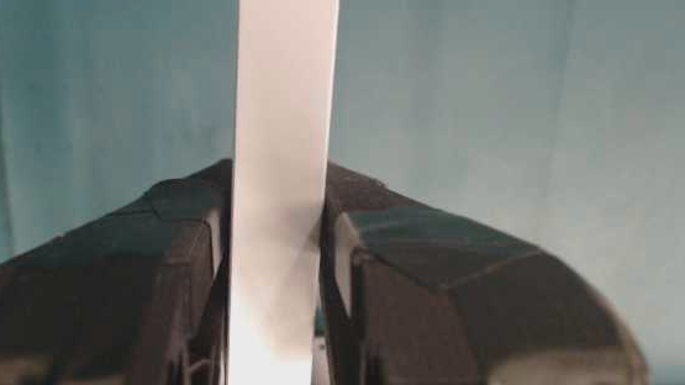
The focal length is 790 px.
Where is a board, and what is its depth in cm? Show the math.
Position in the image: (288, 19)
Endpoints: (235, 111), (330, 114)
Apparent size = √((330 - 235)² + (114 - 111)²) = 95 px
Real size ≈ 1.5 cm
Distance = focal length × real size / apparent size = 790 × 1.5 / 95 = 12.5 cm
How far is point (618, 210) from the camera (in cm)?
48.4
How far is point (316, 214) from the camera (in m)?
0.127
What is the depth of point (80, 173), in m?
0.477
